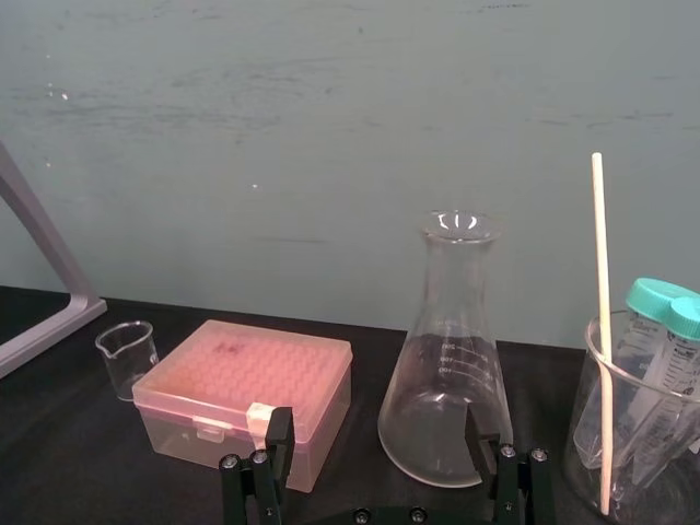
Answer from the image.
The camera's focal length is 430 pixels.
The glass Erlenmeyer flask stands 149 mm high.
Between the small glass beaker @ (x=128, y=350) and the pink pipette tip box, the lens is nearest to the pink pipette tip box.
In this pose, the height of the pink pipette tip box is 54 mm.
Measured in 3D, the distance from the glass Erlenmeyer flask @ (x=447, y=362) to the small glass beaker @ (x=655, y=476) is 121 mm.
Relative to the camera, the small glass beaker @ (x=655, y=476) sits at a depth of 221 mm.
